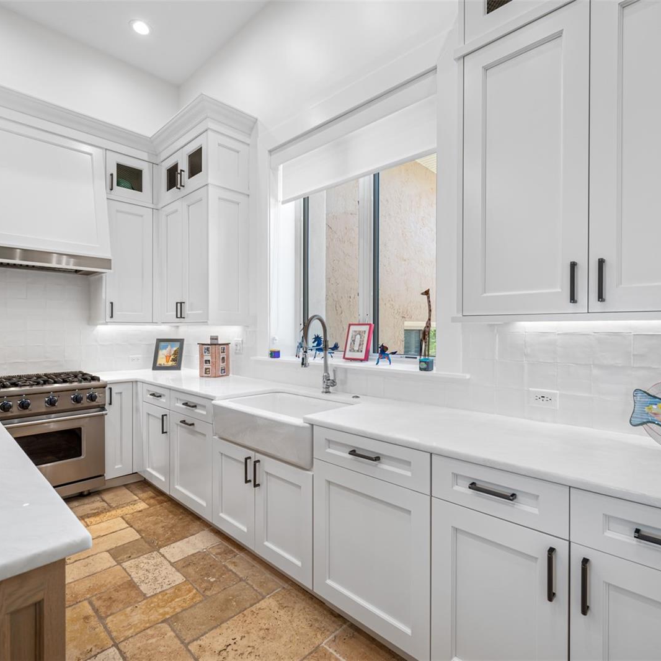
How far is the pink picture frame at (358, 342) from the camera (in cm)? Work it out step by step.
Edge pixels: (360, 322), (355, 361)
Physical span ≈ 25.2 cm
Span in pixels = sqrt((360 - 355)^2 + (361 - 322)^2) = 39 px
Focal length ≈ 420 px
Distance from the camera = focal length * physical span / span in pixels = 420 * 25.2 / 39 = 271.4 cm
